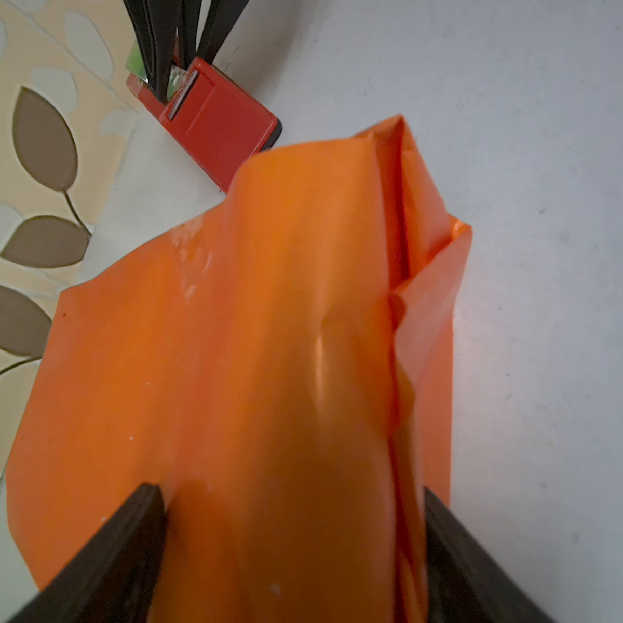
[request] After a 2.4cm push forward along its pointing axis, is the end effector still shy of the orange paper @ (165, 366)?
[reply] yes
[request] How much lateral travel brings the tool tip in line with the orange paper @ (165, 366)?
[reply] left 4.1cm
